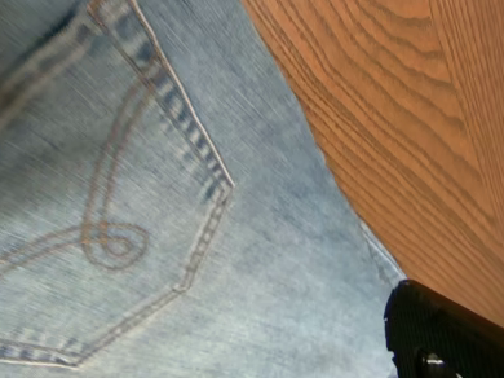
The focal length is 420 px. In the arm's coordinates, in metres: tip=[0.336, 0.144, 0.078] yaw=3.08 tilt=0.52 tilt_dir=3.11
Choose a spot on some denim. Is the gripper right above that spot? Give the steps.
Denim: at (44, 133)
Spot straight below the gripper: (76, 146)
Gap right in the picture: about -0.012 m
Gap up in the picture: about 0.008 m
Picture right, in the arm's axes = (cos(yaw), sin(yaw)) = (cos(3.08), sin(3.08)) = (-0.998, 0.062)
Picture up, in the arm's axes = (-sin(yaw), cos(yaw)) = (-0.062, -0.998)
Move = gap right * picture right + gap up * picture up = -0.012 * (-0.998, 0.062) + 0.008 * (-0.062, -0.998) = (0.011, -0.009) m
New position = tip + move = (0.336, 0.144) + (0.011, -0.009) = (0.347, 0.135) m
Distance to move = sqrt(0.011^2 + (-0.009)^2) = 0.014 m
Lined up (within 0.02 m)? 0.014 < 0.02, so yes
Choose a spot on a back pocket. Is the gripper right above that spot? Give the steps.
Back pocket: at (67, 196)
Spot straight below the gripper: (76, 146)
Gap right in the picture: about -0.006 m
Gap up in the picture: about -0.021 m
Picture right, in the arm's axes = (cos(yaw), sin(yaw)) = (cos(3.08), sin(3.08)) = (-0.998, 0.062)
Picture up, in the arm's axes = (-sin(yaw), cos(yaw)) = (-0.062, -0.998)
Move = gap right * picture right + gap up * picture up = -0.006 * (-0.998, 0.062) + (-0.021) * (-0.062, -0.998) = (0.007, 0.021) m
New position = tip + move = (0.336, 0.144) + (0.007, 0.021) = (0.343, 0.165) m
Distance to move = sqrt(0.007^2 + 0.021^2) = 0.022 m
Lined up (within 0.02 m)? 0.022 >= 0.02, so no
